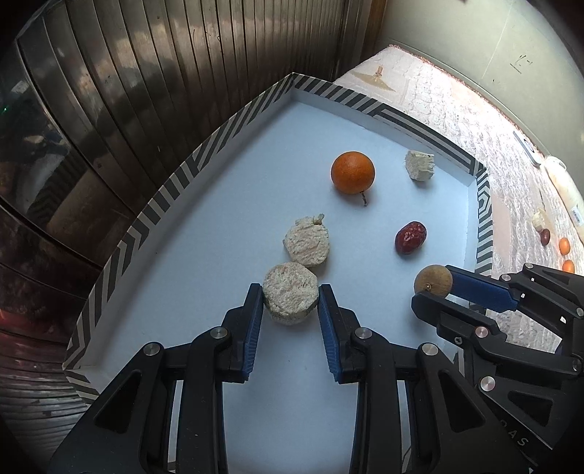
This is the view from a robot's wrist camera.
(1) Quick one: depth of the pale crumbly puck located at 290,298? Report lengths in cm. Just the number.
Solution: 11.2
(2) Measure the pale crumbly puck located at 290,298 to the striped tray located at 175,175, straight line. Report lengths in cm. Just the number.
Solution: 10.6
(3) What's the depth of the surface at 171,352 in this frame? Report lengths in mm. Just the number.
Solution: 69
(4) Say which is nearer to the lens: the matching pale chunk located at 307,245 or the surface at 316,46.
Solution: matching pale chunk located at 307,245
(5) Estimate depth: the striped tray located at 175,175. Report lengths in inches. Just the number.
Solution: 5.1
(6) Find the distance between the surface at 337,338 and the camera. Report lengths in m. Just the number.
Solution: 0.079
